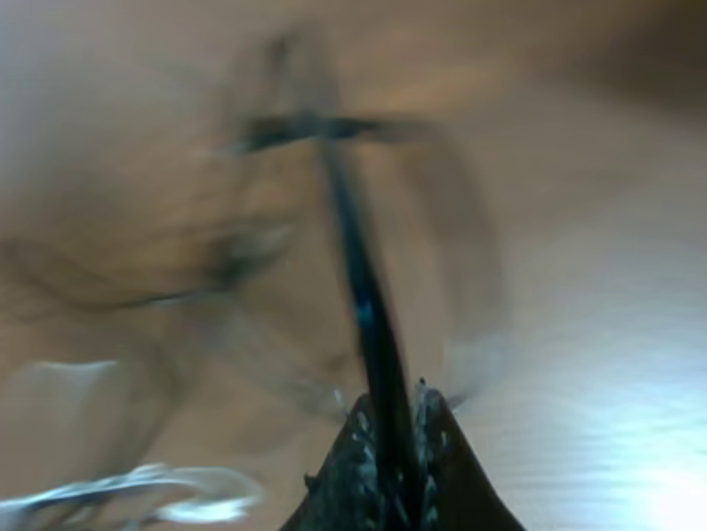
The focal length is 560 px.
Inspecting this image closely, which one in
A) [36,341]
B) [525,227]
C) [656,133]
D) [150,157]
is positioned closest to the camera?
[656,133]

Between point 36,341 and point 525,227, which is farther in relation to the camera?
point 36,341

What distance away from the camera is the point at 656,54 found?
15.6cm

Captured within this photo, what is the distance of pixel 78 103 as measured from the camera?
0.321 m

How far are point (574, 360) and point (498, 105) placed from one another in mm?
90

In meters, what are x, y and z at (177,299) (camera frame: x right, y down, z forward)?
(-0.092, 0.018, 0.298)

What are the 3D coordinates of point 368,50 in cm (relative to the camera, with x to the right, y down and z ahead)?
(0.6, -8.2, 21.0)

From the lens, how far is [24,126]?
0.357 metres

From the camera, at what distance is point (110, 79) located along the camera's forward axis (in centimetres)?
30.2

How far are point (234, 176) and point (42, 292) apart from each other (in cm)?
19.8

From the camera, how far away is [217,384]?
0.291 m

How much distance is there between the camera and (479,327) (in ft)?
0.665

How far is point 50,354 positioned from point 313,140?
26.4 cm

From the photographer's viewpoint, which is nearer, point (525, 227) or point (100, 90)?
point (525, 227)

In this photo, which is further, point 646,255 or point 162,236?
point 162,236

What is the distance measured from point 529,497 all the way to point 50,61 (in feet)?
1.117

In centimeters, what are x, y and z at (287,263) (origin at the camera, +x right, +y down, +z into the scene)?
(-2.9, -0.1, 25.1)

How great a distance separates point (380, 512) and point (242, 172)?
0.215 metres

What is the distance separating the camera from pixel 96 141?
1.038 ft

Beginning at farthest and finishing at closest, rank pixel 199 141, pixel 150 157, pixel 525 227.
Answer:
pixel 150 157 → pixel 199 141 → pixel 525 227

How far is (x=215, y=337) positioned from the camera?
0.286m

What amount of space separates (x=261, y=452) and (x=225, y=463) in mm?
29

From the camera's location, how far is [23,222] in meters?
0.377
